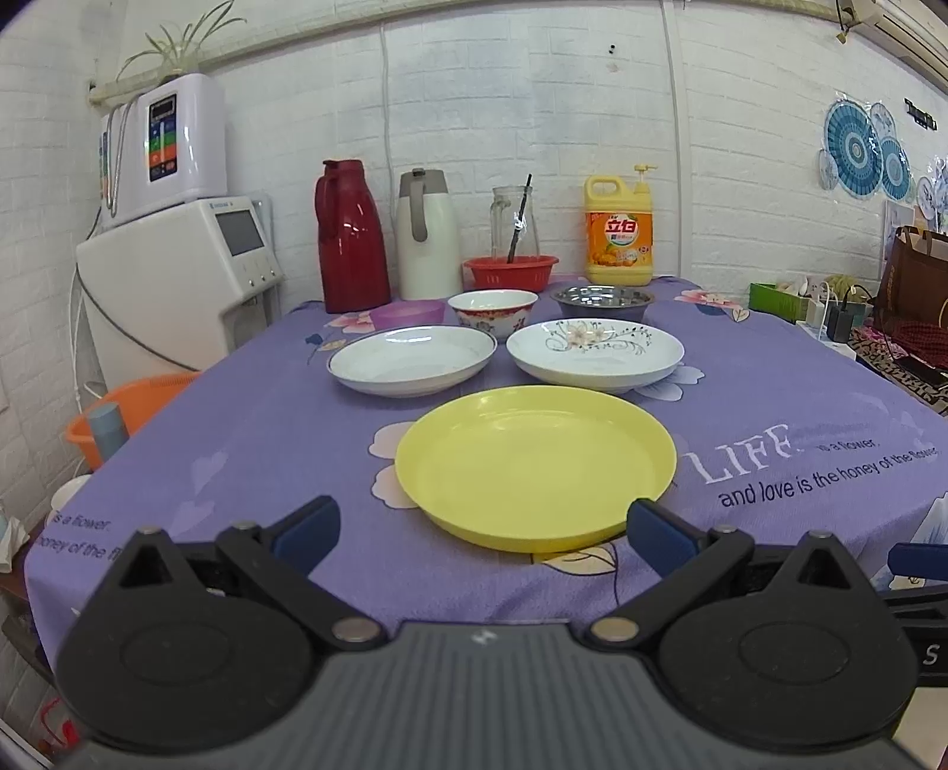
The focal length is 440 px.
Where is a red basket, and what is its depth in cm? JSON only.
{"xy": [511, 270], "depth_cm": 78.1}
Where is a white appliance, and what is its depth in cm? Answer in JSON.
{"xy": [177, 284], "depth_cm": 68.5}
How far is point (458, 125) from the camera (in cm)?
82.9
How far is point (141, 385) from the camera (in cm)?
71.3
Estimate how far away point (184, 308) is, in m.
0.706
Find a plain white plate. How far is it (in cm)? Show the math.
Position in the image: (413, 360)
Opposite edges: (329, 373), (495, 351)
Span in pixels = sqrt((495 - 329)^2 + (373 - 351)^2) = 167 px
Physical span ≈ 16.8 cm
Distance from the camera = focal length * physical span / span in pixels = 440 * 16.8 / 167 = 44.3 cm
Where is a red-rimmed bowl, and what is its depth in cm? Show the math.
Position in the image: (493, 311)
Opposite edges: (455, 314), (529, 314)
Span in pixels = 529 - 455 = 74 px
Physical span ≈ 8.8 cm
Distance from the camera = focal length * physical span / span in pixels = 440 * 8.8 / 74 = 52.3 cm
